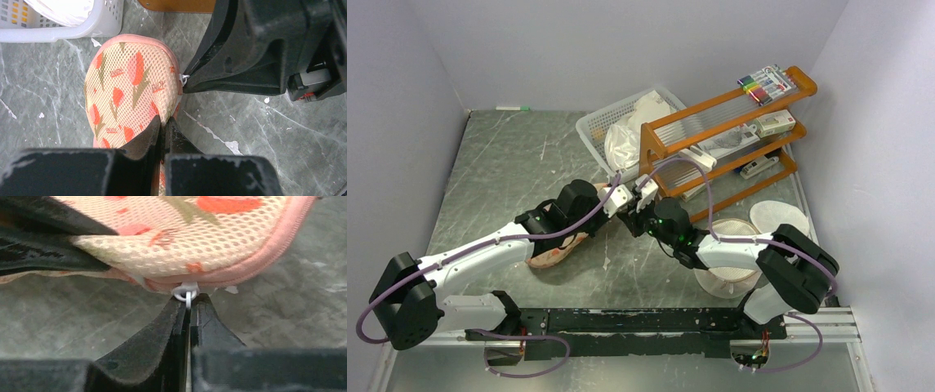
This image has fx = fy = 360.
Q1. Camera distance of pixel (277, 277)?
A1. 25.4 cm or so.

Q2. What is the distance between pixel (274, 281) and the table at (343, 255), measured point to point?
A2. Around 5.4 cm.

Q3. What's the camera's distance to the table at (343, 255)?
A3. I'd say 24.6 cm.

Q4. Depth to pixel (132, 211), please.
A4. I'd estimate 16.2 cm.

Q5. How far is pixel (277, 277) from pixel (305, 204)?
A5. ~12.3 cm

